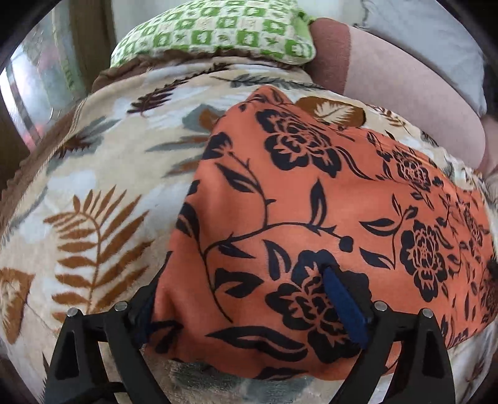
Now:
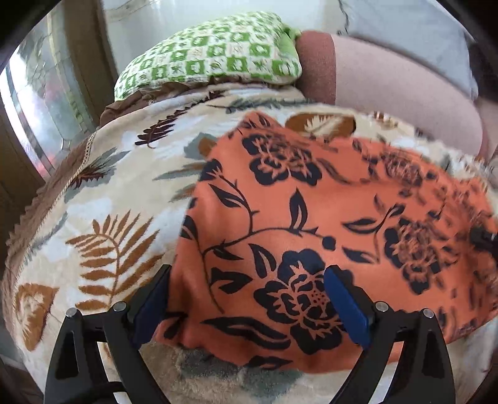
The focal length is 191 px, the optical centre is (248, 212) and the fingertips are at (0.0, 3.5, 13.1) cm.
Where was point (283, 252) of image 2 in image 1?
[300, 251]
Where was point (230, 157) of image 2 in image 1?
[242, 132]
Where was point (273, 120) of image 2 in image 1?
[287, 98]
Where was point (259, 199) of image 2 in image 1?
[276, 186]
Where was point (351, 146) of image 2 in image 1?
[366, 138]
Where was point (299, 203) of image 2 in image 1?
[320, 195]
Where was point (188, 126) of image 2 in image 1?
[188, 96]
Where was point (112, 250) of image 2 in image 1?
[93, 233]
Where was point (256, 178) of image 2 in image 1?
[273, 160]
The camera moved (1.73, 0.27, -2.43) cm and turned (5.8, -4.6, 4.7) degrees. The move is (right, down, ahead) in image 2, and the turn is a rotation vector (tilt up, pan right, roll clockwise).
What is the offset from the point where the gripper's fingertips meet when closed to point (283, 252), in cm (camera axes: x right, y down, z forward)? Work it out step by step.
Match in image 1: (300, 251)
Lens distortion: small
With the camera's turn undone = (300, 251) rotated by (-5.8, 4.6, -4.7) degrees = (322, 268)
Disparity in x = 322 - 283 = 39 px
Pixels from centre = 322 - 248 = 74 px
Depth = (focal length * move right - pixels from centre * move ahead) / disparity = (191 * 1.73 - 74 * (-2.43)) / 39 = (330.43 - (-179.82)) / 39 = 510.25 / 39 = 13.1 cm
Right of the camera = (x - centre x) * depth / focal length = (283 - 248) * 13.1 / 191 = 2.4 cm
Down from the camera = (y - centre y) * depth / focal length = (252 - 212) * 13.1 / 191 = 2.7 cm
From the fingertips = (right, down, depth) - fingertips = (2.4, 2.7, 13.1) - (0.0, 3.5, 13.1) = (2.4, -0.8, 0.0) cm
If I closed now, would that point be between the fingertips? maybe
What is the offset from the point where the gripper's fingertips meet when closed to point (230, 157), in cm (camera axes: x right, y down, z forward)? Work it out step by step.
Match in image 1: (242, 132)
Lens distortion: small
With the camera's turn undone = (242, 132) rotated by (-5.8, 4.6, -4.7) degrees = (252, 154)
Disparity in x = 252 - 230 = 22 px
Pixels from centre = 252 - 248 = 4 px
Depth = (focal length * move right - pixels from centre * move ahead) / disparity = (191 * 1.73 - 4 * (-2.43)) / 22 = (330.43 - (-9.72)) / 22 = 340.15 / 22 = 15.5 cm
Right of the camera = (x - centre x) * depth / focal length = (230 - 248) * 15.5 / 191 = -1.5 cm
Down from the camera = (y - centre y) * depth / focal length = (157 - 212) * 15.5 / 191 = -4.5 cm
From the fingertips = (right, down, depth) - fingertips = (-1.5, -4.5, 15.5) - (0.0, 3.5, 13.1) = (-1.5, -8.0, 2.4) cm
If I closed now, would that point be between the fingertips? no
